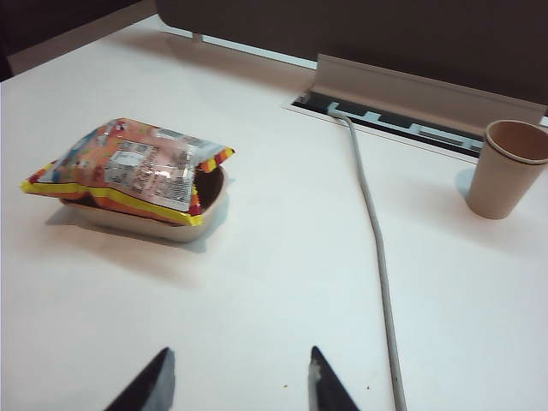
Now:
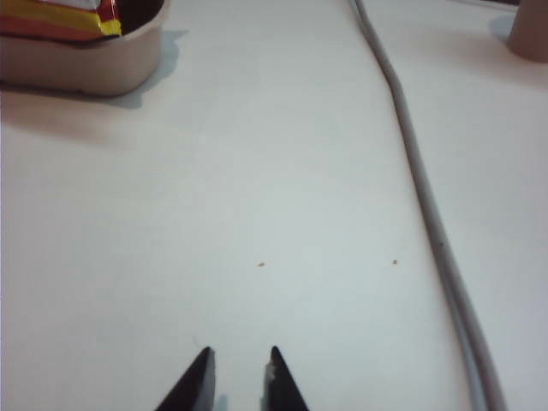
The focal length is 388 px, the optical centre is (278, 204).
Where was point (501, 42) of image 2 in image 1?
[461, 196]
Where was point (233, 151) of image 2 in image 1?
[267, 293]
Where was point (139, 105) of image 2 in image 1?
[204, 250]
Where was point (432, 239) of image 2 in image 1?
[392, 372]
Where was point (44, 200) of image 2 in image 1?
[149, 330]
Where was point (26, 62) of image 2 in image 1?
[132, 224]
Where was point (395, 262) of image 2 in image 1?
[368, 387]
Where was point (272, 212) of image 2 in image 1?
[292, 346]
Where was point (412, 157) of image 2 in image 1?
[385, 304]
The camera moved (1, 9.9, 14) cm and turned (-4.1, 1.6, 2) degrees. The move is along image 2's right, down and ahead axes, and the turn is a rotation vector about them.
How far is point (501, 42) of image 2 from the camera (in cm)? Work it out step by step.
Same point in image 1: (461, 196)
Lens distortion: small
Corrected for the turn = (461, 196) rotated by (4.1, -1.6, -2) degrees = (448, 162)
Disparity in y = 162 - 42 = 120 px
Pixels from centre = 162 - 204 = -42 px
Depth = (focal length * move down - pixels from centre * move ahead) / disparity = (388 * 9.9 - (-42) * 14) / 120 = (3841.2 - (-588)) / 120 = 4429.2 / 120 = 36.9 cm
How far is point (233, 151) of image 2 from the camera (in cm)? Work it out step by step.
Same point in image 1: (267, 293)
Lens distortion: small
Corrected for the turn = (267, 293) rotated by (4.1, -1.6, -2) degrees = (259, 265)
Disparity in y = 265 - 151 = 114 px
Pixels from centre = 265 - 204 = 61 px
Depth = (focal length * move down - pixels from centre * move ahead) / disparity = (388 * 9.9 - 61 * 14) / 114 = (3841.2 - 854) / 114 = 2987.2 / 114 = 26.2 cm
